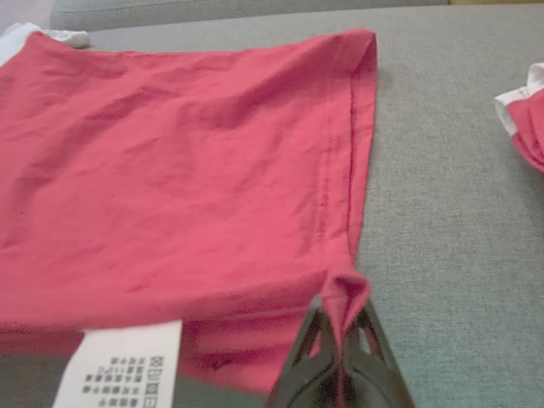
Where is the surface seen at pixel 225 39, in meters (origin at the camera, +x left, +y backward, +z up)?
(0.037, -0.372, 0.136)

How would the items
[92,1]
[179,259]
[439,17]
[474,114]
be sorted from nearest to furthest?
[179,259], [474,114], [439,17], [92,1]

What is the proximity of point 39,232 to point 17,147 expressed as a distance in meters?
0.083

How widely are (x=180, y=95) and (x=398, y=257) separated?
18.2 centimetres

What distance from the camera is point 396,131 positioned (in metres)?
0.248

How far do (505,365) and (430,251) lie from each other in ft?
0.203

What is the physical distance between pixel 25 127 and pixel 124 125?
74mm

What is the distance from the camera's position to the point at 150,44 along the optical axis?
38.5 cm

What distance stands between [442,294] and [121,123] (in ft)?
0.721

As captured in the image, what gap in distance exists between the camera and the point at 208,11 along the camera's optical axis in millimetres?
574

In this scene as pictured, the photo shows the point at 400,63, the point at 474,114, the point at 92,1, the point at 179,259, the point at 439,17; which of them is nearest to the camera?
the point at 179,259

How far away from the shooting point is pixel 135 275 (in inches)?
7.72

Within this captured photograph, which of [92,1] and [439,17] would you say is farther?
[92,1]

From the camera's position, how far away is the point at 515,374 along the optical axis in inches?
5.73

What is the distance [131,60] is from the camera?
330 millimetres

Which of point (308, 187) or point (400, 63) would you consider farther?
point (400, 63)

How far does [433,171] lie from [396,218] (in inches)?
1.58

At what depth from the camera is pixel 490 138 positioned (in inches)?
9.08

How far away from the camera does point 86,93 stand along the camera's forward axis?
315 millimetres

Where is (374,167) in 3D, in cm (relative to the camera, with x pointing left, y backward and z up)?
(-5.8, -23.0, 2.1)

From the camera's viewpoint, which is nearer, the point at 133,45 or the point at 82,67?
the point at 82,67

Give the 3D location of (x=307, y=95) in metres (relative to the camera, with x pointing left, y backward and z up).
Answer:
(-0.023, -0.272, 0.069)

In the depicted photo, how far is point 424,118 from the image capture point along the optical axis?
0.828ft
